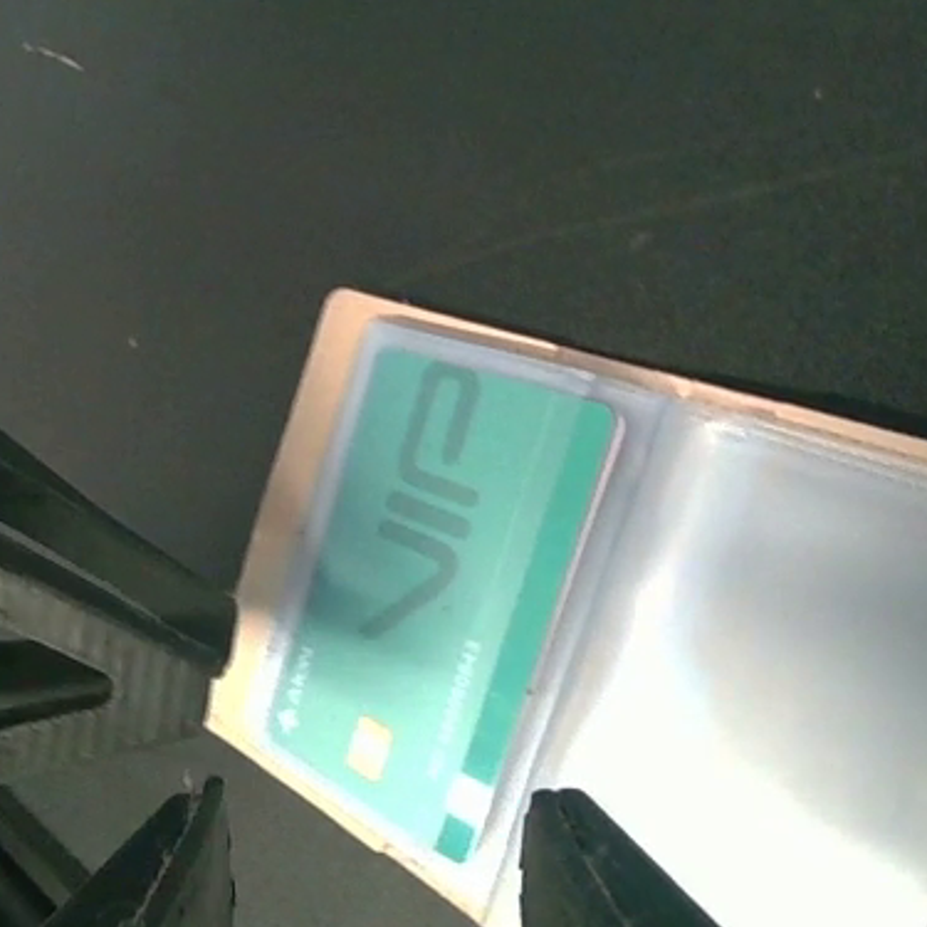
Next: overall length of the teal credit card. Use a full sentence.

Based on the photo, the length of the teal credit card is estimated at 8.9 cm.

